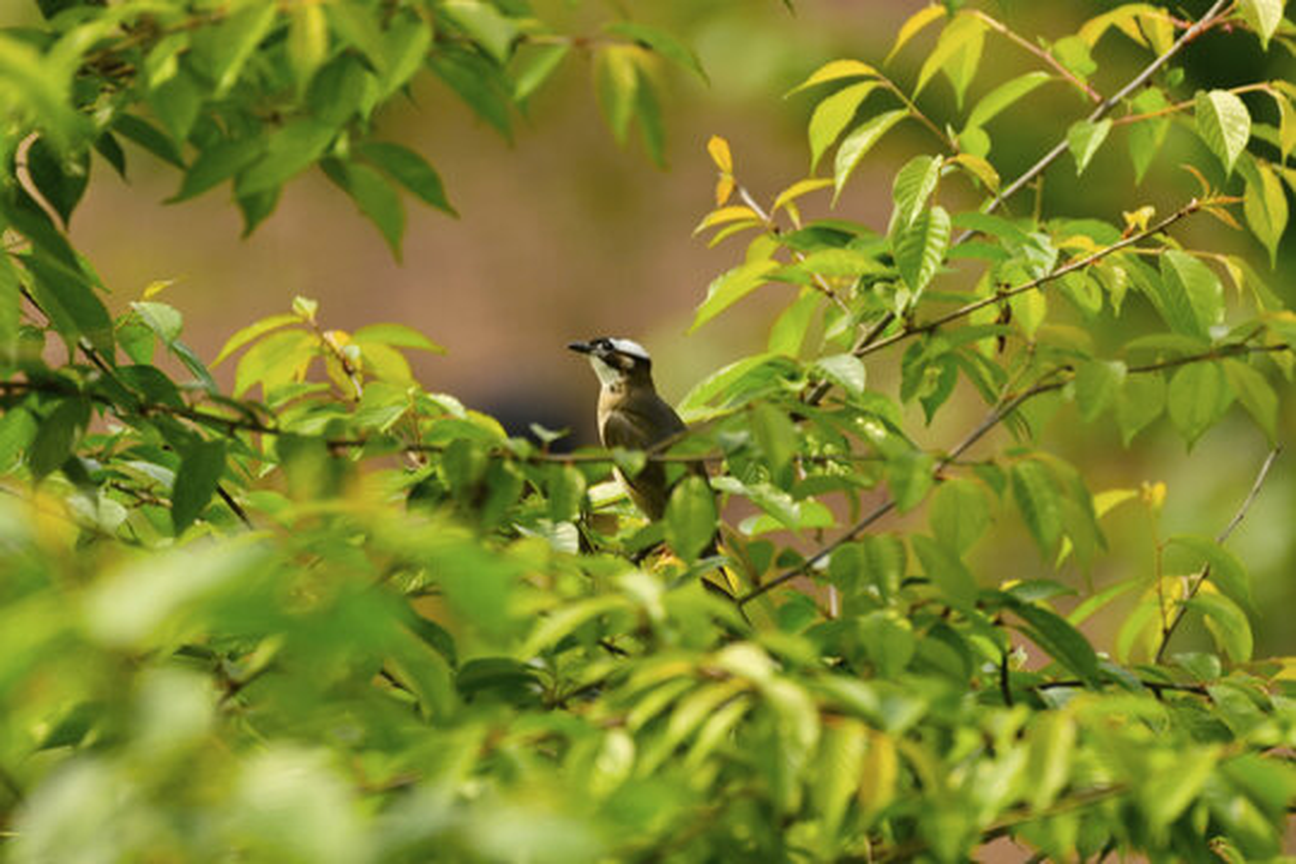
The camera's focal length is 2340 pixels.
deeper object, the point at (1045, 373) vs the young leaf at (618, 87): the point at (1045, 373)
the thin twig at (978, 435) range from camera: 1.26m
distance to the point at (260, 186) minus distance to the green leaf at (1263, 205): -0.26m
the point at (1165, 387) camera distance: 1.22m
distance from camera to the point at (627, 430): 1.96m
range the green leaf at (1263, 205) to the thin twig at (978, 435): 0.22m
